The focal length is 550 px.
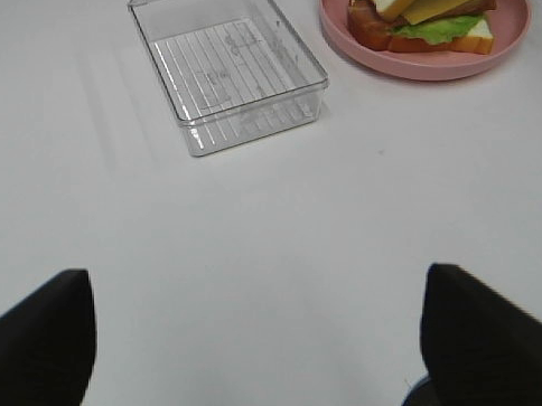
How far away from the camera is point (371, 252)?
1.364 feet

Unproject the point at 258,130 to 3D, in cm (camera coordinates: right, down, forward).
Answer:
(-1.1, -6.3, 47.7)

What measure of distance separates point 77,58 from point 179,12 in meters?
0.114

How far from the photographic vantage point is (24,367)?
8.9cm

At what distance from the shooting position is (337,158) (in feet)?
1.546

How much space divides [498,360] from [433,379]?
0.029 m

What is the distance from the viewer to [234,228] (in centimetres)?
42.9

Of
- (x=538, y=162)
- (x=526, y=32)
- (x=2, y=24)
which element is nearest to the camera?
(x=538, y=162)

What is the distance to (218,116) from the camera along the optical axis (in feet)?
1.434

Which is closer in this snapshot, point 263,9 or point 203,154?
point 203,154

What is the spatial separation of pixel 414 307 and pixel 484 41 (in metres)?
0.285

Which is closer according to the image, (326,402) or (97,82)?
(326,402)

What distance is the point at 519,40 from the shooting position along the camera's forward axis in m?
0.515

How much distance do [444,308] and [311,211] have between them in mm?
327

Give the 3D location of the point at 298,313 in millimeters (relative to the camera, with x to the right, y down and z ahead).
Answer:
(19, 76, 387)

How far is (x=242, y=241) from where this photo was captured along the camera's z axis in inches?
16.63

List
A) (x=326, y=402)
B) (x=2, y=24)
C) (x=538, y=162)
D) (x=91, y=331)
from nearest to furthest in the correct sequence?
1. (x=91, y=331)
2. (x=326, y=402)
3. (x=538, y=162)
4. (x=2, y=24)

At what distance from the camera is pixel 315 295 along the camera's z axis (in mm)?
395

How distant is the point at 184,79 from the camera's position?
0.532 metres

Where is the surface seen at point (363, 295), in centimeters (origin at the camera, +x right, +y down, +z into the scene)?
(6.4, 6.4, 39.5)

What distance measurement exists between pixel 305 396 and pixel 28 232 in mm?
241

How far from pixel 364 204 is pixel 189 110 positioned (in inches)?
7.28

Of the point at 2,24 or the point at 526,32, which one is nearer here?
the point at 526,32
